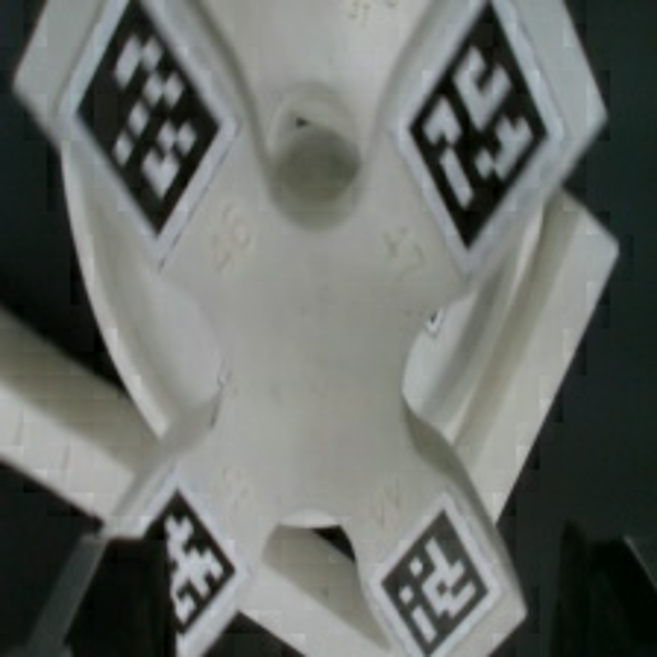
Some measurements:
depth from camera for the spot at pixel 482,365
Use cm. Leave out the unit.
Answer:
22.6
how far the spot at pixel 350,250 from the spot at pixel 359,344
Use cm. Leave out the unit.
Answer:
1.3
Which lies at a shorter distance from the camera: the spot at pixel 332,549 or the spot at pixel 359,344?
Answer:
spot at pixel 359,344
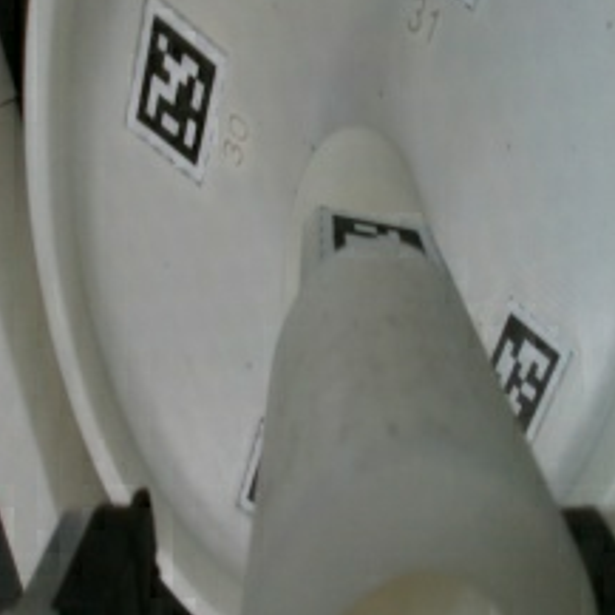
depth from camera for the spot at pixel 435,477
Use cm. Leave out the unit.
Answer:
4.5
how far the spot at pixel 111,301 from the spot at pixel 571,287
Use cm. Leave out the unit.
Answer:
15.2
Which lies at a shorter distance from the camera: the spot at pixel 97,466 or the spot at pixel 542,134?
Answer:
spot at pixel 542,134
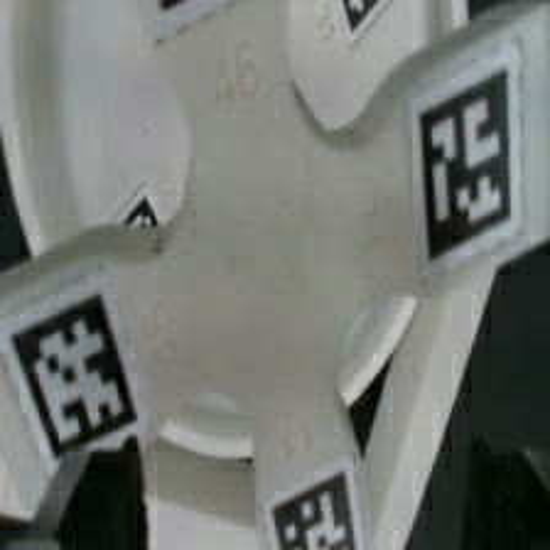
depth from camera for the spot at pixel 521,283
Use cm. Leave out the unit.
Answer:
22.9
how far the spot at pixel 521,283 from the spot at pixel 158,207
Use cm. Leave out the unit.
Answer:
20.6
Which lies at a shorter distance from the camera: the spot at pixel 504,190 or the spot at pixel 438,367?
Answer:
spot at pixel 504,190
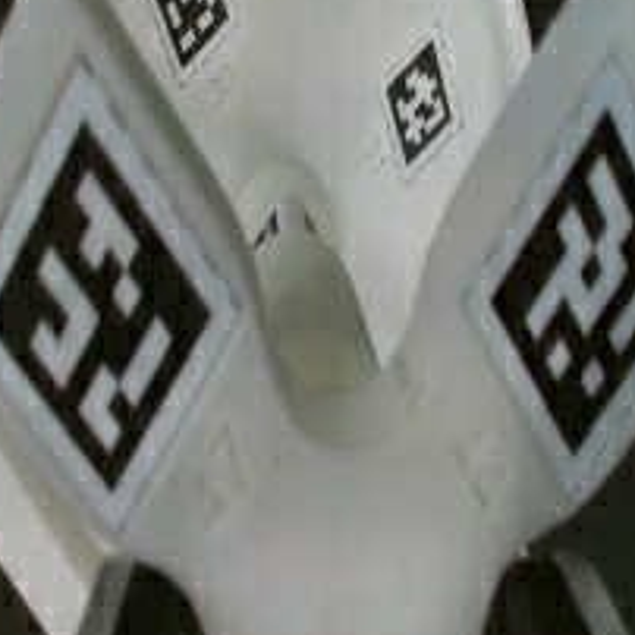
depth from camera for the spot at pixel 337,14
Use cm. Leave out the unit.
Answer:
18.5
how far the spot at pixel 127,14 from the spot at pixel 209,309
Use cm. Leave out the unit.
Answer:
13.9
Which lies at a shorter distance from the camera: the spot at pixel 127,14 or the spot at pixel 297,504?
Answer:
spot at pixel 297,504
